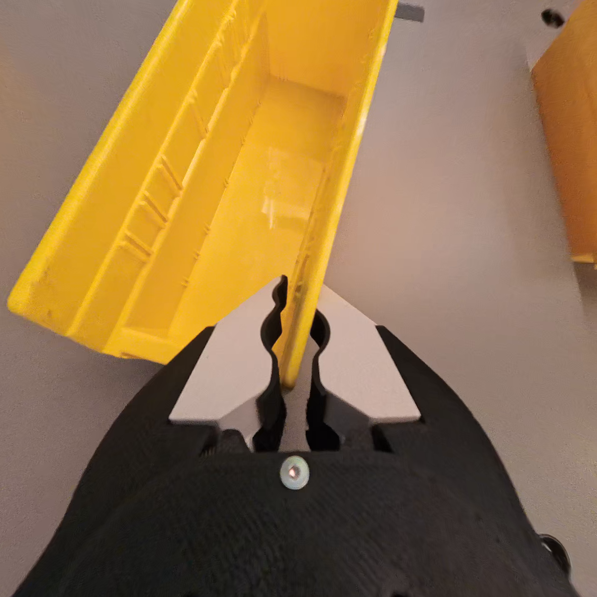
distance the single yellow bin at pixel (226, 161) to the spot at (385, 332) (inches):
7.3
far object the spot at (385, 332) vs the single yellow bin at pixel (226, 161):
single yellow bin at pixel (226, 161)
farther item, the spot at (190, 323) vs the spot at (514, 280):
spot at (514, 280)
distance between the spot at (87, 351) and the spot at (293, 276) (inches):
6.2
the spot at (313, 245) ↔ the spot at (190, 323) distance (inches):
4.5
